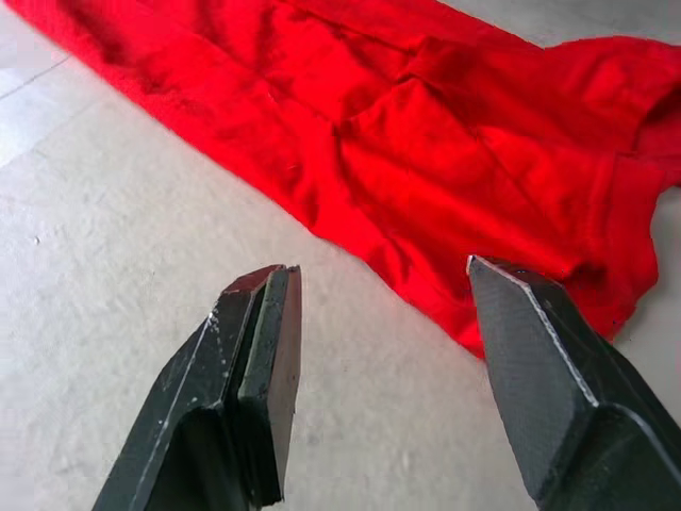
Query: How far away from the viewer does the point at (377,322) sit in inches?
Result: Depth: 7 inches.
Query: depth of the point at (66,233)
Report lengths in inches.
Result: About 7 inches.
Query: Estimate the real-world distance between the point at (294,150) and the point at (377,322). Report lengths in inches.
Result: Looks like 4 inches.
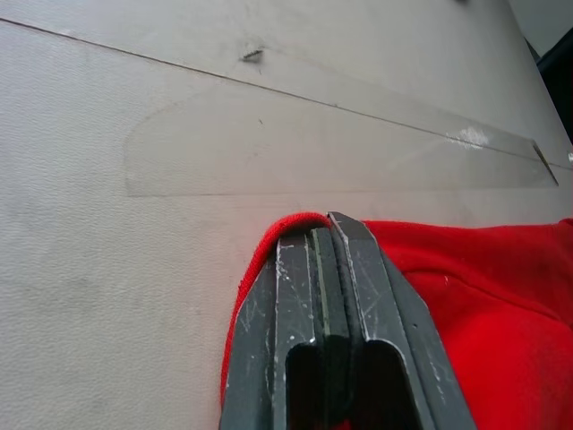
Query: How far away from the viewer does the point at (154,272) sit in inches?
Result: Depth: 3 inches.
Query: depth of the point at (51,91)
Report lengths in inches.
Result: About 4 inches.
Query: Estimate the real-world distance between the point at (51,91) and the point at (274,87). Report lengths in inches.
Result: Looks like 3 inches.
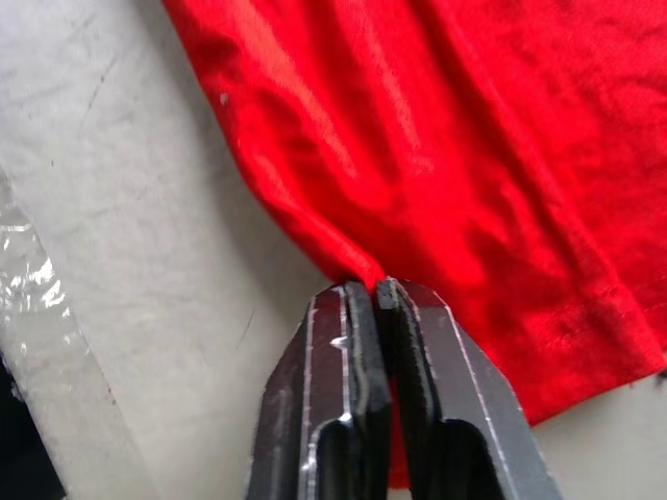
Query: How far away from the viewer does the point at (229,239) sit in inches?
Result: Depth: 4 inches.
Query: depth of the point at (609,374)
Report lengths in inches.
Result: About 4 inches.
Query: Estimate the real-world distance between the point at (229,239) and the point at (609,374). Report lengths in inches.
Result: Looks like 4 inches.
